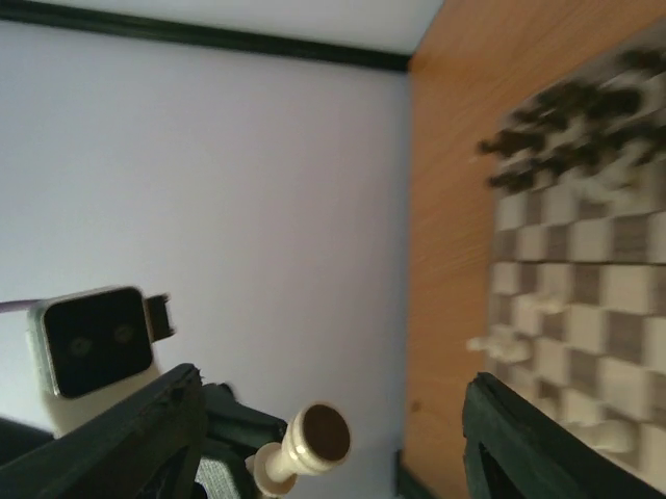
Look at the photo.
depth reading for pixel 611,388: 9.6 inches
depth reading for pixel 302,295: 28.0 inches
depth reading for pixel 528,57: 15.2 inches
